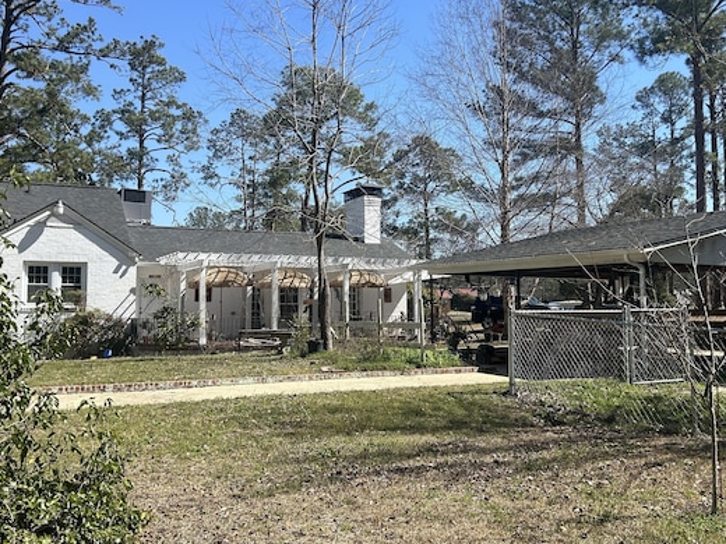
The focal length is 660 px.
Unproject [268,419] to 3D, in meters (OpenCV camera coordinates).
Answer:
(-1.22, 1.91, 8.61)

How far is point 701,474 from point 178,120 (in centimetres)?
3616

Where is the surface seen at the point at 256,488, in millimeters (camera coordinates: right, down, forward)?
(-899, 1834, 5629)

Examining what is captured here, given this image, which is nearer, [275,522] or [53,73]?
[275,522]

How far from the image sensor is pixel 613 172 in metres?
25.4

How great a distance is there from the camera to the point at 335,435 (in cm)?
763

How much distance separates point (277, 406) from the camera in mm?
9433

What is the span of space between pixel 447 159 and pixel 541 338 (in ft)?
43.6

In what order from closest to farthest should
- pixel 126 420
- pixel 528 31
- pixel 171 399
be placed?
pixel 126 420, pixel 171 399, pixel 528 31

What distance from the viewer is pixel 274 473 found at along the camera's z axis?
6086mm

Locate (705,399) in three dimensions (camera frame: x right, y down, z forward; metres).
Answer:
(2.76, 1.03, 5.18)

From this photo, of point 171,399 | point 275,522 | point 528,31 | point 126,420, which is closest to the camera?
point 275,522

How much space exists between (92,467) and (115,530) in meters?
0.39

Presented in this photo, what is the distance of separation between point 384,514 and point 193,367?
33.5 feet

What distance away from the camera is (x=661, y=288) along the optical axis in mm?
14868

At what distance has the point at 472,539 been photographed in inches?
171

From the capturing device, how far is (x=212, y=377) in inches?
495

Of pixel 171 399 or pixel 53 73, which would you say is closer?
pixel 171 399

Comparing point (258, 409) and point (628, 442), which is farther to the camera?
point (258, 409)

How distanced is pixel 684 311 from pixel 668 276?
1105cm

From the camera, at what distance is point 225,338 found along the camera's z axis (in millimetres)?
21943

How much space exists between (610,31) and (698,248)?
51.7 feet

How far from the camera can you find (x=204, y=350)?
60.2 feet
